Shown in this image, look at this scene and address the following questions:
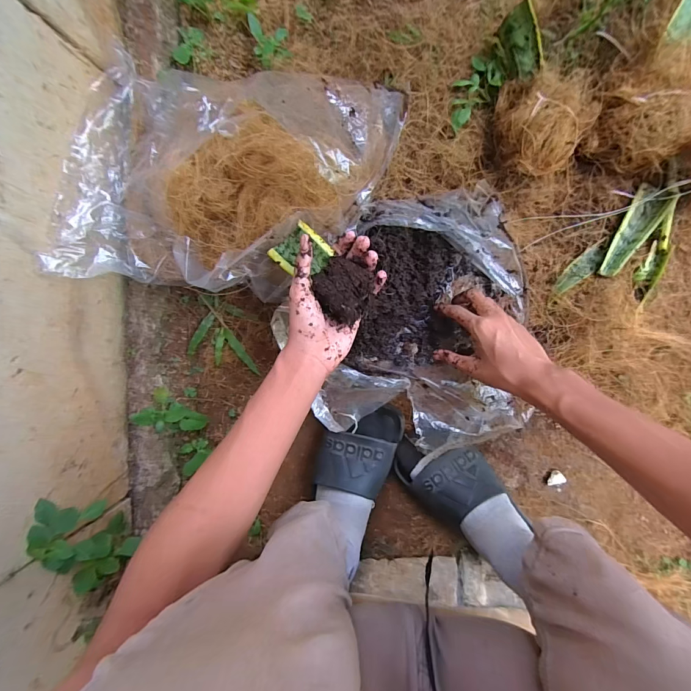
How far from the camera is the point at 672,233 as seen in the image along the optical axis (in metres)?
0.453

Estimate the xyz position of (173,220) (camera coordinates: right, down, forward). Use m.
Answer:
(-0.205, -0.149, 0.406)

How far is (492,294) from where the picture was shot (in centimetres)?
49.7

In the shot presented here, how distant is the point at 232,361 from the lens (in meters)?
0.544

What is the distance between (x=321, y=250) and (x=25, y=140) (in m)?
0.324

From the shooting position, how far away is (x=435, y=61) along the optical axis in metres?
0.464

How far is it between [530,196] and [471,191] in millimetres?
80

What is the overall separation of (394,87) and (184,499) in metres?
0.559

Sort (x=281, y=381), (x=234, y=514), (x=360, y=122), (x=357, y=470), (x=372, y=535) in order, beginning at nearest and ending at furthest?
(x=234, y=514) < (x=281, y=381) < (x=360, y=122) < (x=357, y=470) < (x=372, y=535)

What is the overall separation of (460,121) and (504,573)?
57.4 cm

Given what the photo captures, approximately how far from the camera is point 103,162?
43.2cm

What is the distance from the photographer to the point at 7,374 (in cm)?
35.1

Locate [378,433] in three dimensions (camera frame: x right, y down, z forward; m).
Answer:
(0.049, 0.130, 0.505)

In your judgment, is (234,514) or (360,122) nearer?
(234,514)

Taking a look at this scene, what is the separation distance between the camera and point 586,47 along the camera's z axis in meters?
0.449

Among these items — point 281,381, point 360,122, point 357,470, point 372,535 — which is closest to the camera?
point 281,381

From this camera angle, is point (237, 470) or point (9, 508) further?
point (9, 508)

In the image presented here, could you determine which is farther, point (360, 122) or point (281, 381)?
point (360, 122)

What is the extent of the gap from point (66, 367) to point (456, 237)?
0.531 meters

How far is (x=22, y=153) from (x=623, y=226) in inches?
27.73

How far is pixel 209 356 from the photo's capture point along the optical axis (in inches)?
21.52

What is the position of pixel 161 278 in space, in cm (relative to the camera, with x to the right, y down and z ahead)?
(-25.1, -9.1, 46.5)

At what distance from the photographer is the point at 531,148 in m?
0.406
